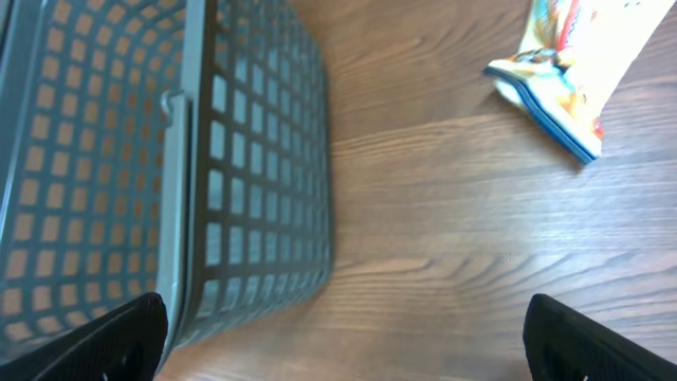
forward gripper travel left to the grey basket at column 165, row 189 (m)	0.102
the grey basket side relative to gripper (left/right)	left
